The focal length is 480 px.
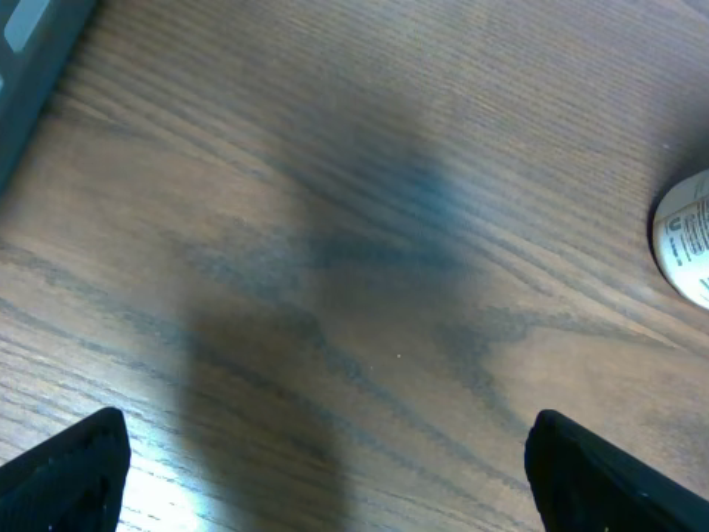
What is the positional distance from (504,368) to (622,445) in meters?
0.062

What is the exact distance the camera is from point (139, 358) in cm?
17.5

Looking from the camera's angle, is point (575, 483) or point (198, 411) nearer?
point (575, 483)

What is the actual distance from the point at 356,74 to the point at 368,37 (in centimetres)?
2.1

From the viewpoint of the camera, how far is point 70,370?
16.9 centimetres

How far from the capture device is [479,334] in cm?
20.7

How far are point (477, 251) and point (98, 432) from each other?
168mm

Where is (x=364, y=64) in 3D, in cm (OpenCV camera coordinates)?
(0.4, -9.2, 22.0)

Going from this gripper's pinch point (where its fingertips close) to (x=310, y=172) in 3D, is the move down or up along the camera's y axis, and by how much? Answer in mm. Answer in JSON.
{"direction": "up", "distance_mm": 74}

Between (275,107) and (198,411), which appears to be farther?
(275,107)

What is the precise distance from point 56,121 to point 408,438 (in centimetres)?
19.0

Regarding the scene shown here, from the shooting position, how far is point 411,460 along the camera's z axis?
191 millimetres

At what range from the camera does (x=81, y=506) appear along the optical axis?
0.079 m

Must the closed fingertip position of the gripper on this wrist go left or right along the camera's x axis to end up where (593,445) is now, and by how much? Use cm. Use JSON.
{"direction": "right", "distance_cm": 4.5}

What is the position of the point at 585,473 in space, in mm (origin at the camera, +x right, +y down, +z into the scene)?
(36, 33, 78)

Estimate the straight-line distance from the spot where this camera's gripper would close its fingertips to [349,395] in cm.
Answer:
9.7

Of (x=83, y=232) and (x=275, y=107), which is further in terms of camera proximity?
(x=275, y=107)

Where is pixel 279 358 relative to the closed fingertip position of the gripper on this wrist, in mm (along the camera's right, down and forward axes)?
(-22, 2, 92)

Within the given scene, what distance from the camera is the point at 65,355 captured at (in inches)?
6.69

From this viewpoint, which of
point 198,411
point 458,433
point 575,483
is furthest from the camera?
point 458,433

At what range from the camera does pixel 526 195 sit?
0.226 meters

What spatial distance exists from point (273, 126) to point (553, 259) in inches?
5.42

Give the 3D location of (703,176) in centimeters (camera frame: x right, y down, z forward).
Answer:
(15.2, -3.9, 21.8)

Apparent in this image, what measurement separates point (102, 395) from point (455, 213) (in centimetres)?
16.1

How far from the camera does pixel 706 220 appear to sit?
20.7cm

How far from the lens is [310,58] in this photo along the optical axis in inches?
8.47

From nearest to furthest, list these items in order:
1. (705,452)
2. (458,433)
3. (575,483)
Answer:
1. (575,483)
2. (458,433)
3. (705,452)
